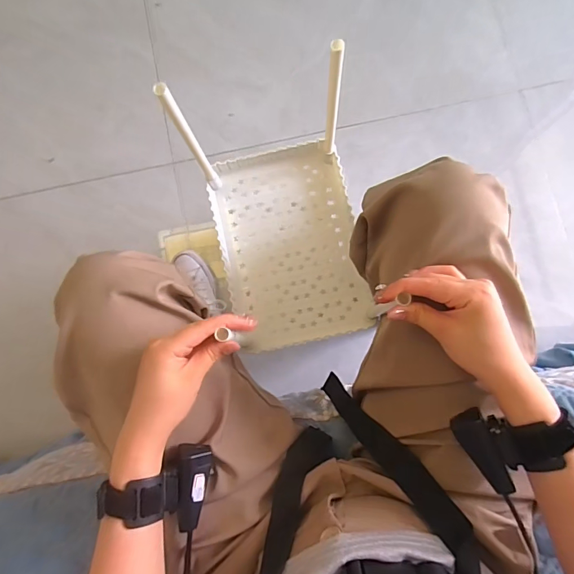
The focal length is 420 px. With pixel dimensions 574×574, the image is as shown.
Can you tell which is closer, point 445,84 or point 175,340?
point 175,340

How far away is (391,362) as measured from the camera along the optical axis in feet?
1.420

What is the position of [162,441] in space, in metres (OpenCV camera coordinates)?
(-0.107, 0.132, 0.356)

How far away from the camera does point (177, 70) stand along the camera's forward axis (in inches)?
40.54

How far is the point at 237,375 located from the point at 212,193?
0.289 meters

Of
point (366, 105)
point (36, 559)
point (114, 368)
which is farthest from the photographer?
point (366, 105)

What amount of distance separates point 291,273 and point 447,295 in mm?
308

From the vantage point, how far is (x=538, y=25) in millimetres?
1049

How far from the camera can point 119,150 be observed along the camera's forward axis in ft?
3.199

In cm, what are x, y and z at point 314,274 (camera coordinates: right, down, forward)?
(4.2, -1.8, 62.6)

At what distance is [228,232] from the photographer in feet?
2.104

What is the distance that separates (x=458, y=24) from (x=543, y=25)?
0.665 feet

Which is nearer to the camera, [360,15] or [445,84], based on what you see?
[445,84]

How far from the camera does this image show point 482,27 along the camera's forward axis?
3.480 feet

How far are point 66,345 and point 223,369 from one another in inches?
6.14

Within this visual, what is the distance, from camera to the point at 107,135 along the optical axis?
0.979 meters

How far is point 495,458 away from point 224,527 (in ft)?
0.864

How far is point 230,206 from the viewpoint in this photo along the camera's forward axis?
636mm

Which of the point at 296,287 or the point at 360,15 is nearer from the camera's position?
the point at 296,287

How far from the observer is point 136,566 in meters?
0.328

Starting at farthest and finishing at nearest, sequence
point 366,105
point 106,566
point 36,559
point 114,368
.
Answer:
1. point 366,105
2. point 36,559
3. point 114,368
4. point 106,566

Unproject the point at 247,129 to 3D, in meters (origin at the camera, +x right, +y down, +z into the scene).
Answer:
(-0.091, -0.366, 0.973)

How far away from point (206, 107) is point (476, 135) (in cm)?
64.5
